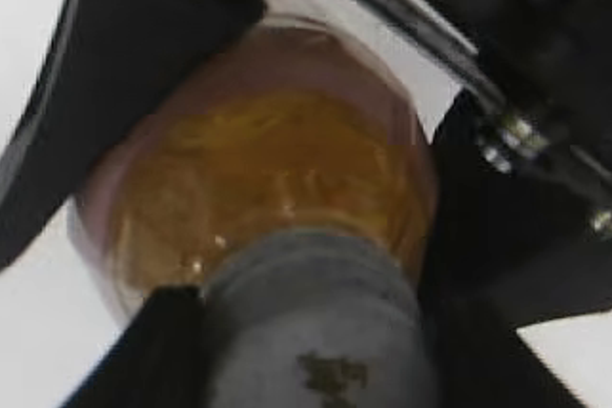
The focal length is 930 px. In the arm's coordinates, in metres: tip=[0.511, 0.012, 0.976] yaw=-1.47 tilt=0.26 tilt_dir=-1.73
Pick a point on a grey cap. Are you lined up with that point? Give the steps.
Grey cap: at (321, 395)
Where the gripper would land: (321, 366)
Error right in the picture ≈ -0.005 m
Error up in the picture ≈ 0.010 m (measured in the arm's xy plane; from this camera angle, the point appears below the landing spot)
Picture right, in the arm's axes = (cos(yaw), sin(yaw)) = (cos(-1.47), sin(-1.47)) = (0.101, -0.995)
Picture up, in the arm's axes = (-sin(yaw), cos(yaw)) = (0.995, 0.101)
Move = error right · picture right + error up · picture up = -0.005 · (0.101, -0.995) + 0.010 · (0.995, 0.101) = (0.009, 0.006) m
New position = tip + move = (0.511, 0.012) + (0.009, 0.006) = (0.520, 0.018) m
Distance to move = √(0.009² + 0.006²) = 0.011 m
Lined up (within 0.02 m)? 0.011 < 0.02, so yes
